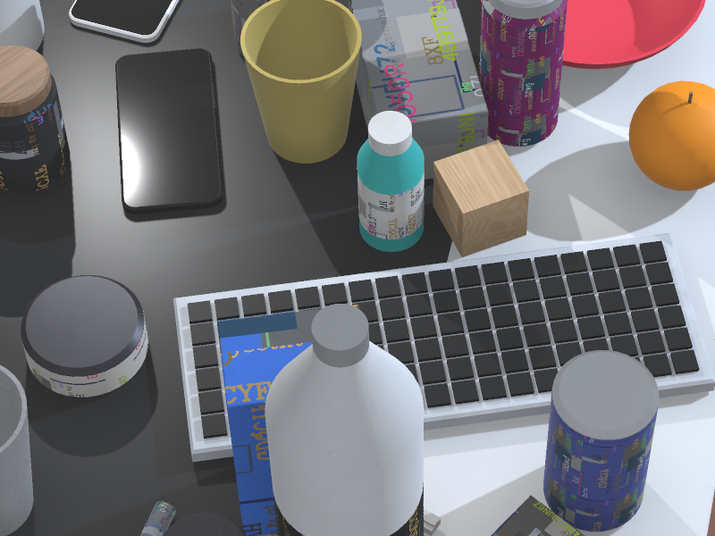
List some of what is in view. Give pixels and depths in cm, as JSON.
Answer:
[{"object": "keyboard", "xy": [475, 329], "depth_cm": 146.1}, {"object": "cup", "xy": [301, 54], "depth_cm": 157.2}]

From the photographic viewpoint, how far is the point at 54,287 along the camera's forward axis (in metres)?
1.468

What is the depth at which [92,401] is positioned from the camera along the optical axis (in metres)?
1.453

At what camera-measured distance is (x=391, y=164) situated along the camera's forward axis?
1455 millimetres

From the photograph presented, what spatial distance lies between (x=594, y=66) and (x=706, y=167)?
0.129m

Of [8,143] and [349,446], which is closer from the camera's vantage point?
[349,446]

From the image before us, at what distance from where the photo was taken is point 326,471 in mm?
1142

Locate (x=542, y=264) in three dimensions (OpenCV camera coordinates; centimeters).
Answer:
(13.0, -0.2, 149.3)

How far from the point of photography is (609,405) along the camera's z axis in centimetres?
129.7

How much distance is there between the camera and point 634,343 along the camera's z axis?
1.451 meters

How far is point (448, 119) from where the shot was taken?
1512 millimetres

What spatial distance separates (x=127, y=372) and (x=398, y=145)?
0.242m

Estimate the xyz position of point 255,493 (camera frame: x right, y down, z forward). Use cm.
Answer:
(-6.4, 14.2, 132.9)

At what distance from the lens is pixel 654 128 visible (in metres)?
1.505

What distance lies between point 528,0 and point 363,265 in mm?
223

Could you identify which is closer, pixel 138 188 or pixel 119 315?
pixel 119 315

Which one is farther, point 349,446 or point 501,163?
point 501,163

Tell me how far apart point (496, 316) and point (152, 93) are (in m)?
0.334
